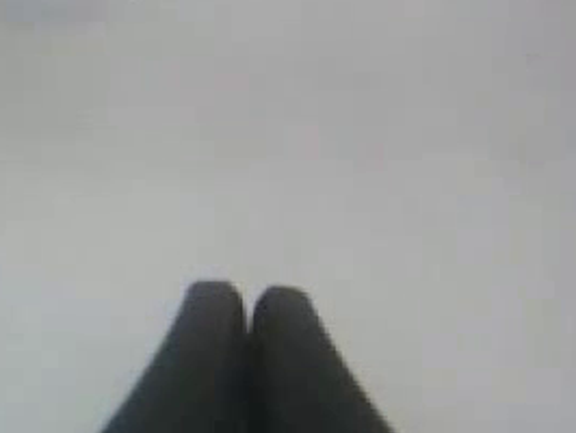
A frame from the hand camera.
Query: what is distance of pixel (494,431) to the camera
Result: 11.9 in
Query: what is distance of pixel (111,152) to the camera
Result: 15.4 in
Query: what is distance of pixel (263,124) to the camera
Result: 15.8 in
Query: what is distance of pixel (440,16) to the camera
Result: 17.9 in
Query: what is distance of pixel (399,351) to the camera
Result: 12.7 in
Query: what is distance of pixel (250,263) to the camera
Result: 13.7 in
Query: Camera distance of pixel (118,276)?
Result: 13.6 in
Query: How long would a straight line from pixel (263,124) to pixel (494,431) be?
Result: 5.9 in
